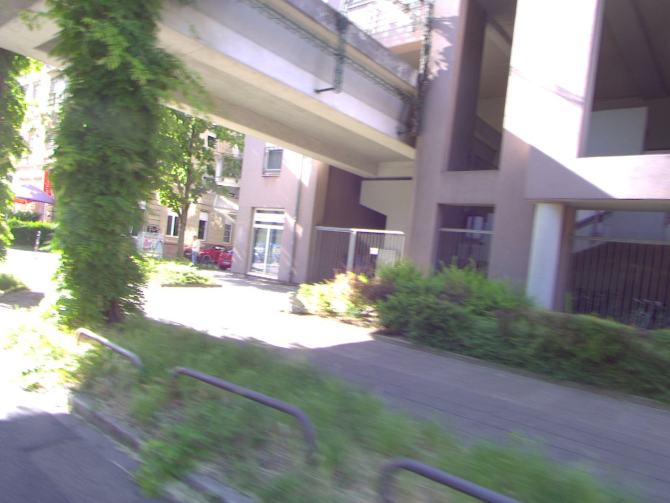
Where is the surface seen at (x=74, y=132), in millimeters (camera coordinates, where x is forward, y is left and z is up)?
(6170, 3253, 1426)

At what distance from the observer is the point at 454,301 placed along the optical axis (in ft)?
28.8

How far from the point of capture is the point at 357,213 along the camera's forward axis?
2033 centimetres

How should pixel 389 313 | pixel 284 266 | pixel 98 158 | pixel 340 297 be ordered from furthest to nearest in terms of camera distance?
pixel 284 266 > pixel 340 297 > pixel 389 313 > pixel 98 158

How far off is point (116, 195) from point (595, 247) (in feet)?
35.1

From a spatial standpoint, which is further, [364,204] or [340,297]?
[364,204]

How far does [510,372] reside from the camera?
22.1 ft

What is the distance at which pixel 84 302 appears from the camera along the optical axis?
622 centimetres

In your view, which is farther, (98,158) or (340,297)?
(340,297)

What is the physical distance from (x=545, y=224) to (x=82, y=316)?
8388 millimetres

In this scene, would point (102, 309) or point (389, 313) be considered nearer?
point (102, 309)

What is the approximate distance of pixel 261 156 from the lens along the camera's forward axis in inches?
773

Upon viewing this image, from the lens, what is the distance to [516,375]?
261 inches

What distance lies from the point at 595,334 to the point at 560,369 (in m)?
0.72

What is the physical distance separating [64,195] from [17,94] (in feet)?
16.2

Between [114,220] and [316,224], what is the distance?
1150 centimetres

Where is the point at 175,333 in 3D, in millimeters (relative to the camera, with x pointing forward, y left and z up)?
(6159, 2017, -1006)

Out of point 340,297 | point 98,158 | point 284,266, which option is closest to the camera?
point 98,158

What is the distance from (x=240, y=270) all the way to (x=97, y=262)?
1381 cm

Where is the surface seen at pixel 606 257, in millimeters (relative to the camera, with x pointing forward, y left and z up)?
(13936, -7758, -167)

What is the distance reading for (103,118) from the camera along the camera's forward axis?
6102 mm

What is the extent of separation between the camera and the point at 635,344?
5.96 meters

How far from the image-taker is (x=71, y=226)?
20.0 ft
